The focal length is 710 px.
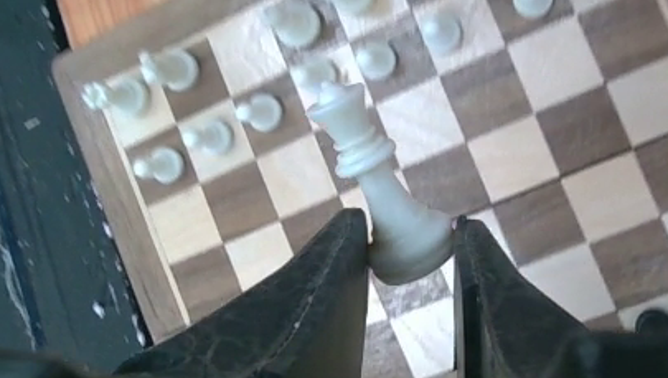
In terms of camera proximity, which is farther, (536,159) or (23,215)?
(23,215)

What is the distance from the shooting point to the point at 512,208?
0.941ft

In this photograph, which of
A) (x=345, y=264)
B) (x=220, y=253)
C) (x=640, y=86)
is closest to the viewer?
(x=345, y=264)

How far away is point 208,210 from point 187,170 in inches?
0.82

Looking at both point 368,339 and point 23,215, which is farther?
point 23,215

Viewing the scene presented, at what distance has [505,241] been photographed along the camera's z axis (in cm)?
28.9

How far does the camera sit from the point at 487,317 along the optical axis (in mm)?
88

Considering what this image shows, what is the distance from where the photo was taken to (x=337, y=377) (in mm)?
111

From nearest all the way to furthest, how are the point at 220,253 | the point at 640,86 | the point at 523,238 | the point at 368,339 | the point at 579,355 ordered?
1. the point at 579,355
2. the point at 640,86
3. the point at 523,238
4. the point at 368,339
5. the point at 220,253

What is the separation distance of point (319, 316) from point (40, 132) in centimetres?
34.5

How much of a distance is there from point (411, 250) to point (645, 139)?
0.556 feet

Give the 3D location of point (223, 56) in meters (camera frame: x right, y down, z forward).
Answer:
(-0.049, -0.060, 0.328)

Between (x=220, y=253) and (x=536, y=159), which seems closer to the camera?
(x=536, y=159)

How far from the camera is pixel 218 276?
0.34 m

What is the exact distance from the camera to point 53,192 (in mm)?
402

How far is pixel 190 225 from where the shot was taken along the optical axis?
1.125 ft

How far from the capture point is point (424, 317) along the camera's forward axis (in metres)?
0.31

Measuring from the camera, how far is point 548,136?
0.911ft

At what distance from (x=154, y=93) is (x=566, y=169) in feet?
0.63

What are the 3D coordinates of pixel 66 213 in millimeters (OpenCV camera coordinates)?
(-139, 12, 400)

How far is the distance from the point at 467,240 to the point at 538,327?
0.04 meters

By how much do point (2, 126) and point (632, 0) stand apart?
33.1cm

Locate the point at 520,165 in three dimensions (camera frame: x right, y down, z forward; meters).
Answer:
(0.077, -0.009, 0.283)
